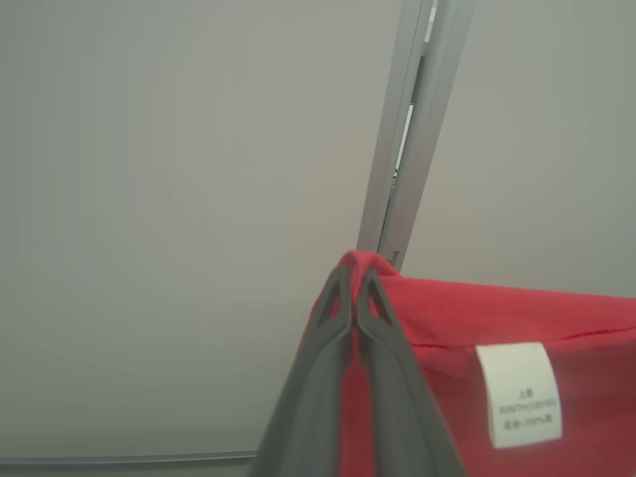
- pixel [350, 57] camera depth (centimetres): 33.6
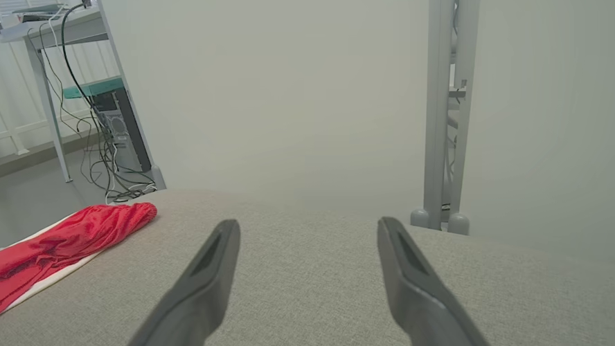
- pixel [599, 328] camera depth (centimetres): 25.8
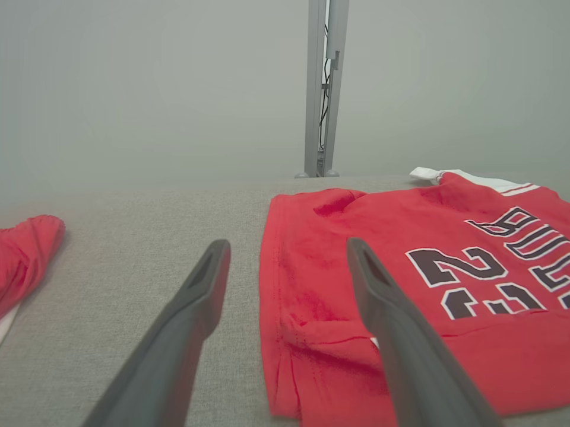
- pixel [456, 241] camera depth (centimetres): 27.3
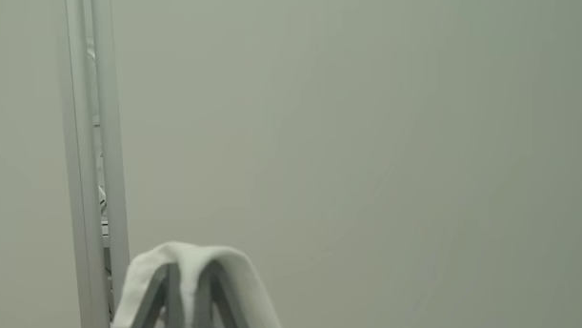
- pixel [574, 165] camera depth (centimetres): 56.5
